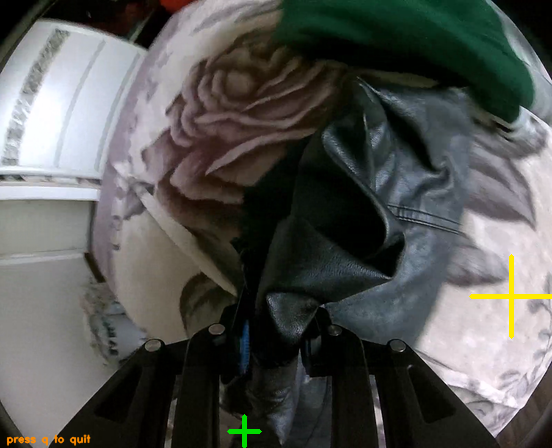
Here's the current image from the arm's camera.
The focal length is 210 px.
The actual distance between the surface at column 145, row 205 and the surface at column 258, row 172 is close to 31.1 cm.
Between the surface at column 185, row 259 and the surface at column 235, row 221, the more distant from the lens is the surface at column 185, row 259.
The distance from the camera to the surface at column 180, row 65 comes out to 37.6 cm.
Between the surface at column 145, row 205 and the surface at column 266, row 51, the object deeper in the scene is the surface at column 145, row 205.
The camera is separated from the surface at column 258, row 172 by 27.8 cm.
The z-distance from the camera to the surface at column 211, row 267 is 32.2 cm.
